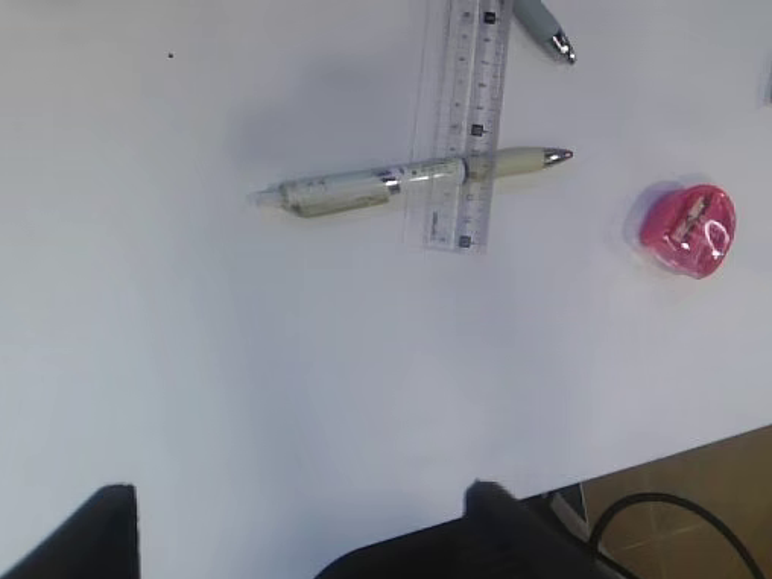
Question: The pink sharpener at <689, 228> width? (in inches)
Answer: 1.6in

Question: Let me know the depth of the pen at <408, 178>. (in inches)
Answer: 13.3in

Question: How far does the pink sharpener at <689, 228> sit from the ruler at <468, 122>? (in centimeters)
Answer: 11.5cm

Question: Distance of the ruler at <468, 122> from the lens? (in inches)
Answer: 13.5in

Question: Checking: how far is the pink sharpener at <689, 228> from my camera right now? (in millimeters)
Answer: 352mm

